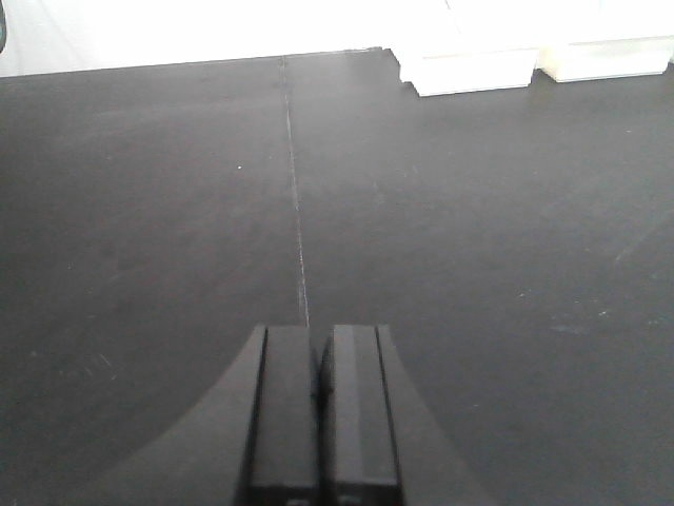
Which is closer to where the photo was taken from, point (143, 42) or point (172, 220)? Reply in plain English.
Answer: Point (172, 220) sits closer.
Need the camera-distance difference: point (223, 115) minus point (382, 366). Reply in plain English.
Answer: Around 49.6cm, I think.
If you measured straight from point (461, 367) to point (194, 341) with a ruler, what would you get? Reply in plain English.
Answer: The distance is about 15.1cm.
Can you tell how far point (194, 341) is from the camera? Reply in plain English.
Answer: That's 30.3cm.
